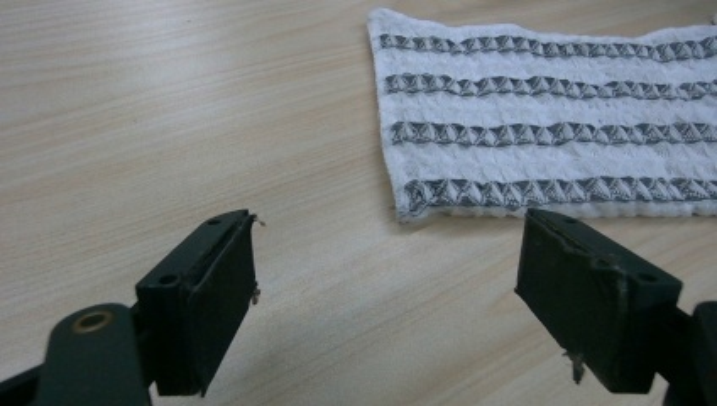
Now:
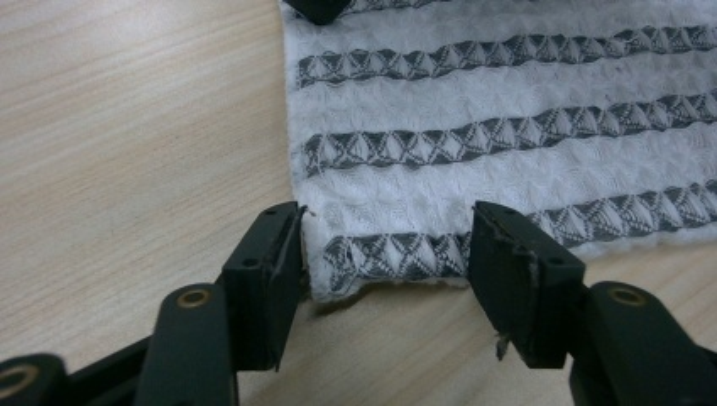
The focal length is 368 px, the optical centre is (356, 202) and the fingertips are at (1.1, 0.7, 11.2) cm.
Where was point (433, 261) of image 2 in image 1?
[479, 197]
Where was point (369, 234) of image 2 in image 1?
[435, 178]
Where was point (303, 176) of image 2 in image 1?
[390, 143]
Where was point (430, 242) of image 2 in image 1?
[477, 186]
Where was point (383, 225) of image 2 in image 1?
[445, 175]
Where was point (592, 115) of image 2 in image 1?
[589, 130]
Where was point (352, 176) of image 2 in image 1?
[423, 148]
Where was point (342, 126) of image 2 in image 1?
[417, 118]
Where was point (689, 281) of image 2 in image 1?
[659, 244]
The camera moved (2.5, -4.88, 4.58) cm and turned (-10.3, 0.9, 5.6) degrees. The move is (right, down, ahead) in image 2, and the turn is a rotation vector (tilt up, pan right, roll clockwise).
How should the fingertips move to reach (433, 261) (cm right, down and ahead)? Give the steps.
Same point in image 1: (479, 197)
Lens distortion: small
Corrected for the turn = (479, 197) rotated by (10.3, -0.9, -5.6) degrees = (471, 118)
Parallax in y = 118 - 261 = -143 px
Pixels from centre = 118 - 202 = -84 px
Depth = (focal length * move down - pixels from centre * move ahead) / parallax = (368 * (-4.88) - (-84) * 4.58) / (-143) = (-1795.84 - (-384.72)) / (-143) = -1411.12 / (-143) = 9.9 cm
Right of the camera = (x - centre x) * depth / focal length = (433 - 356) * 9.9 / 368 = 2.1 cm
Down from the camera = (y - centre y) * depth / focal length = (261 - 202) * 9.9 / 368 = 1.6 cm
Offset = (right, down, depth) - fingertips = (2.1, 1.6, 9.9) - (1.1, 0.7, 11.2) = (1.0, 0.9, -1.3) cm
Would the fingertips close on that exact spot? yes
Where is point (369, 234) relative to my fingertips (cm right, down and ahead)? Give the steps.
Same point in image 1: (435, 178)
Lens distortion: small
Corrected for the turn = (435, 178) rotated by (10.3, -0.9, -5.6) degrees = (425, 103)
Parallax in y = 103 - 234 = -131 px
Pixels from centre = 103 - 202 = -99 px
Depth = (focal length * move down - pixels from centre * move ahead) / parallax = (368 * (-4.88) - (-99) * 4.58) / (-131) = (-1795.84 - (-453.42)) / (-131) = -1342.42 / (-131) = 10.2 cm
Right of the camera = (x - centre x) * depth / focal length = (369 - 356) * 10.2 / 368 = 0.4 cm
Down from the camera = (y - centre y) * depth / focal length = (234 - 202) * 10.2 / 368 = 0.9 cm
Offset = (right, down, depth) - fingertips = (0.4, 0.9, 10.2) - (1.1, 0.7, 11.2) = (-0.7, 0.2, -1.0) cm
Would the fingertips close on that exact spot? yes
